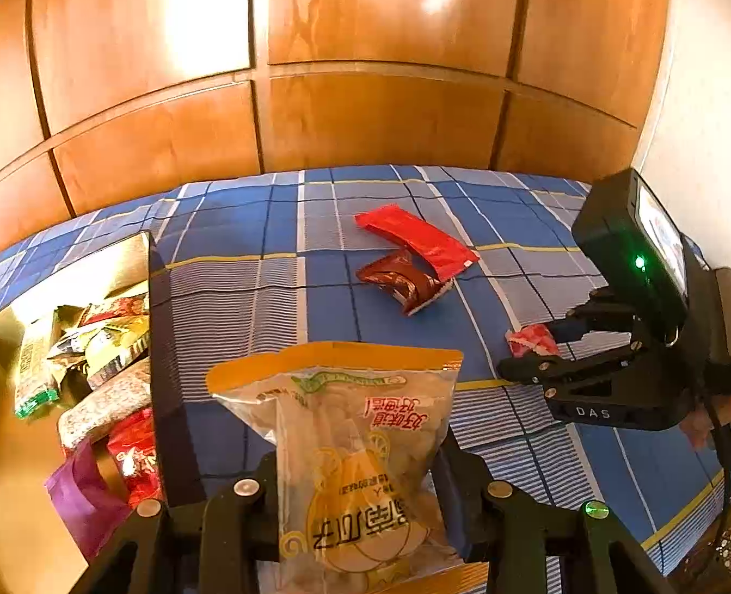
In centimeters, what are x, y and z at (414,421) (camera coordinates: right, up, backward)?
(1.4, -3.6, -9.1)

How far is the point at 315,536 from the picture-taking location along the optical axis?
0.222 feet

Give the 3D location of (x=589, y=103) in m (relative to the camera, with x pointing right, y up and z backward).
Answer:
(0.419, 0.389, -0.455)

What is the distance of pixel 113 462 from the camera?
133 millimetres

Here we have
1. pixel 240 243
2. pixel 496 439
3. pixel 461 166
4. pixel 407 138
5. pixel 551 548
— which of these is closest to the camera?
pixel 551 548

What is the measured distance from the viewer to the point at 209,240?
321mm

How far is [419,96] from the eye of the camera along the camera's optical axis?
0.444 m

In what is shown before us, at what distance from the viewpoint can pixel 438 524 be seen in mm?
79

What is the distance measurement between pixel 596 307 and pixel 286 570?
23.3cm

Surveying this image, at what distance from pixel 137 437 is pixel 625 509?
12.12 inches

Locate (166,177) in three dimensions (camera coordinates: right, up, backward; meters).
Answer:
(-0.317, 0.201, -0.447)

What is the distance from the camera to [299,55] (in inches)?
14.65

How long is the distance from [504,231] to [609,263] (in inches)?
10.81

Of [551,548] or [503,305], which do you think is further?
[503,305]

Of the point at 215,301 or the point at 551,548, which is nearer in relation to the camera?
the point at 551,548

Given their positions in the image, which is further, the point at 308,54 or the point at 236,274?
the point at 308,54

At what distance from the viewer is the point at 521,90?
1.452 feet

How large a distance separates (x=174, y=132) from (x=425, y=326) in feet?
1.505

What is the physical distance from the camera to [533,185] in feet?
1.605

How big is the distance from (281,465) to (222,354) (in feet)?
0.537

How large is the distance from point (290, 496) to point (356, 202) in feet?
1.178

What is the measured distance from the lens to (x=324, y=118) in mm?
448

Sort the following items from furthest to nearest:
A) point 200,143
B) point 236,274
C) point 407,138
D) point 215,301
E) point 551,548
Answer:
point 407,138, point 200,143, point 236,274, point 215,301, point 551,548
